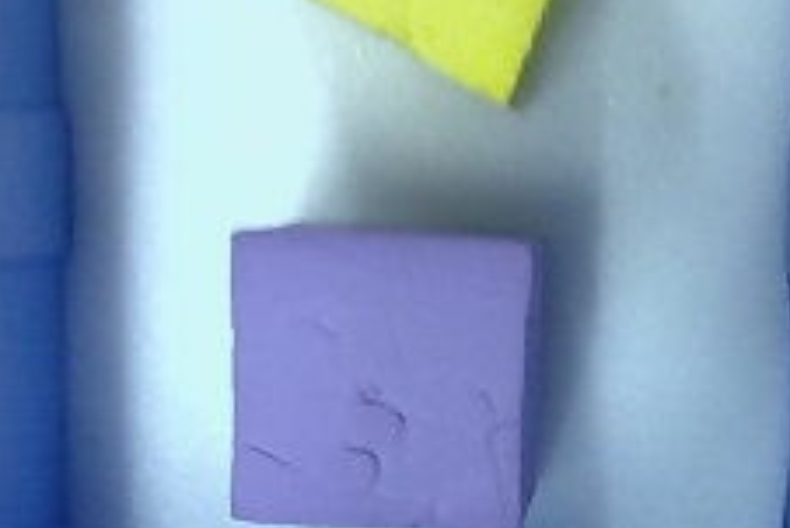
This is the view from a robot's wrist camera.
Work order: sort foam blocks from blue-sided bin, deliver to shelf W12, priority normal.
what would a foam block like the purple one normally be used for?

Play, building or stacking

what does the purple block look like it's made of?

It looks like soft foam with a few nicks in the surface.

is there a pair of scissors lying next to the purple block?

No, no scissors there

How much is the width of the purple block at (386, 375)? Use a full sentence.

The physical width of the purple block at (386, 375) comes out to 2.4in.

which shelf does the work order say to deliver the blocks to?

The blocks go to shelf W12.

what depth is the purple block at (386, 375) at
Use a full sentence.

The camera is separated from the purple block at (386, 375) by 12.7in.

